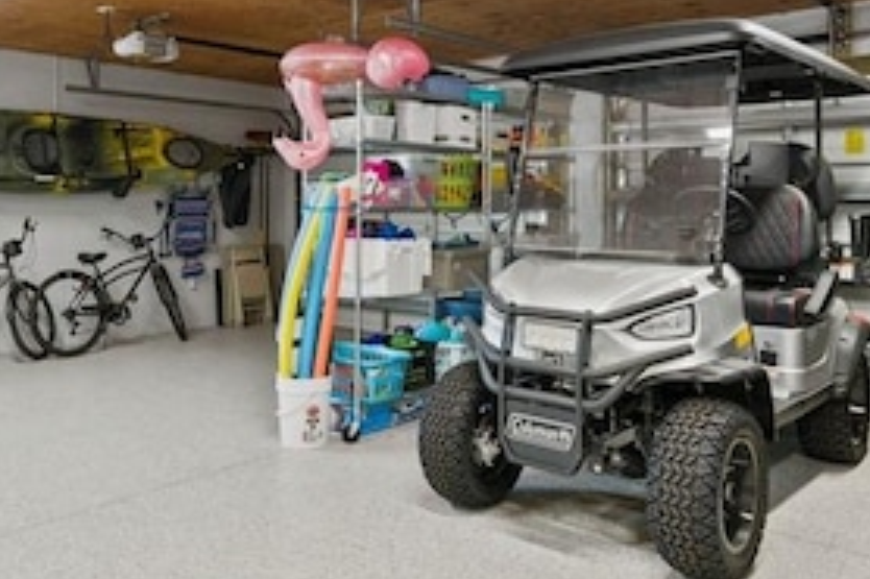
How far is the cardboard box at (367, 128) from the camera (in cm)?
467.6
